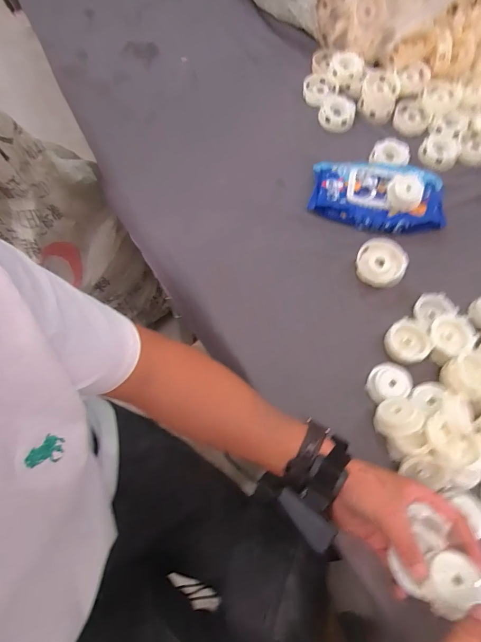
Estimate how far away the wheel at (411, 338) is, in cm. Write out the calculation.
Opposite edges: (383, 343), (432, 343)
Physical size ~ 6.5 cm
Size in pixels = 432 - 383 = 49 px
Focal length ~ 350 px
Distance from the camera = focal length * physical size / size in pixels = 350 * 6.5 / 49 = 46.4 cm
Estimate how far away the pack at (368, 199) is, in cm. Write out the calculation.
Opposite edges: (309, 198), (443, 210)
Physical size ~ 21.4 cm
Size in pixels = sqrt((443 - 309)**2 + (210 - 198)**2) = 135 px
Distance from the camera = focal length * physical size / size in pixels = 350 * 21.4 / 135 = 55.5 cm
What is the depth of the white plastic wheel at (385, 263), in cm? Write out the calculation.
Opposite edges: (355, 262), (409, 262)
Physical size ~ 8.0 cm
Size in pixels = 409 - 355 = 54 px
Distance from the camera = focal length * physical size / size in pixels = 350 * 8.0 / 54 = 51.9 cm
